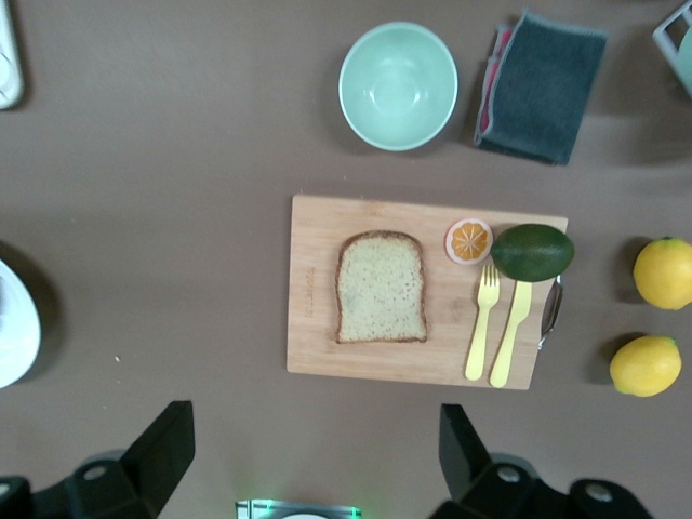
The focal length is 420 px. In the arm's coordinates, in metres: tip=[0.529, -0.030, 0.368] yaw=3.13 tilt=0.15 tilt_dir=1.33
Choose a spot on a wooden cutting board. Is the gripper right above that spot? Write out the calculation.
Wooden cutting board: pixel (325, 222)
Where the gripper would land: (346, 233)
Error right in the image ~ -0.024 m
Error up in the image ~ 0.015 m
Image right, in the arm's axes = (cos(yaw), sin(yaw)) = (cos(3.13), sin(3.13)) = (-1.000, 0.012)
Image up, in the arm's axes = (-sin(yaw), cos(yaw)) = (-0.012, -1.000)
Move = error right * image right + error up * image up = -0.024 * (-1.000, 0.012) + 0.015 * (-0.012, -1.000) = (0.024, -0.015) m
New position = tip + move = (0.529, -0.030) + (0.024, -0.015) = (0.553, -0.045) m
Distance to move = sqrt(0.024**2 + (-0.015)**2) = 0.028 m
Lined up (within 0.02 m)? 0.028 >= 0.02, so no
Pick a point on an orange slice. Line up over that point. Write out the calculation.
Orange slice: pixel (469, 237)
Where the gripper would land: (346, 233)
Error right in the image ~ 0.148 m
Error up in the image ~ -0.004 m
Image right, in the arm's axes = (cos(yaw), sin(yaw)) = (cos(3.13), sin(3.13)) = (-1.000, 0.012)
Image up, in the arm's axes = (-sin(yaw), cos(yaw)) = (-0.012, -1.000)
Move = error right * image right + error up * image up = 0.148 * (-1.000, 0.012) + (-0.004) * (-0.012, -1.000) = (-0.148, 0.006) m
New position = tip + move = (0.529, -0.030) + (-0.148, 0.006) = (0.381, -0.024) m
Distance to move = sqrt((-0.148)**2 + 0.006**2) = 0.148 m
Lined up before moving (within 0.02 m)? 0.148 >= 0.02, so no
